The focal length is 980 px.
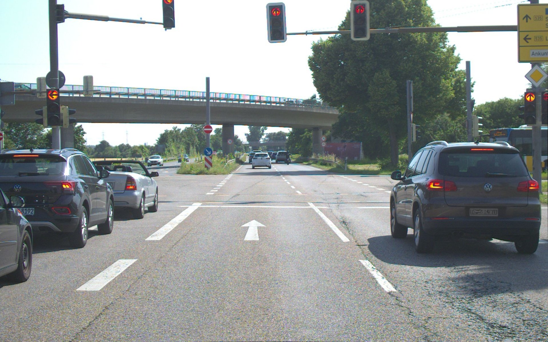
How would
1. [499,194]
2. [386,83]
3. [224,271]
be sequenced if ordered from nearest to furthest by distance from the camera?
1. [224,271]
2. [499,194]
3. [386,83]

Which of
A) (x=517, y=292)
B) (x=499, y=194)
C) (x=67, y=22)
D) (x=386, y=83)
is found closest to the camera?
(x=517, y=292)

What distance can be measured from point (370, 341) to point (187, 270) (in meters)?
4.83

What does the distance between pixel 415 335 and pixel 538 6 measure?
27.4 meters

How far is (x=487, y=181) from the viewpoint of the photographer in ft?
44.9

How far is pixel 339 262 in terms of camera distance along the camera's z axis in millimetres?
13290

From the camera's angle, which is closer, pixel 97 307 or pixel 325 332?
pixel 325 332

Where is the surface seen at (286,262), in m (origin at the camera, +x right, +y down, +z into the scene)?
(0.19, 1.29, 13.25)

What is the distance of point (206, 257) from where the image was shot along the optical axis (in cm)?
1396

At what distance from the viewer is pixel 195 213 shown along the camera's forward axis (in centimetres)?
2352

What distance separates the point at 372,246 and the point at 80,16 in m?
17.1

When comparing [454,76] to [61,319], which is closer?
[61,319]

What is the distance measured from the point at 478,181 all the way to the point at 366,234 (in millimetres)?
4559

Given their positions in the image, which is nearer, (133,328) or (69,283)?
(133,328)

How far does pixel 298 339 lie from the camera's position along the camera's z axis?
790 cm

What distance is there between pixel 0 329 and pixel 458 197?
7347 millimetres

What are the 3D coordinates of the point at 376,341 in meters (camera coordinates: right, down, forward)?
(0.83, 1.38, 7.78)

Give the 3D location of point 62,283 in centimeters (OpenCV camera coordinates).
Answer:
(-242, 133, 1126)

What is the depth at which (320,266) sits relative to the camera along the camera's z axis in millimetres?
12942

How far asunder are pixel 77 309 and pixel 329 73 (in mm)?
66791

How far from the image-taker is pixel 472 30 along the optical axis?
3361 cm

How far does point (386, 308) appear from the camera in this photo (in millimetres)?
9436

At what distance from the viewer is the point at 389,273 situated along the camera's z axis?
12.1m
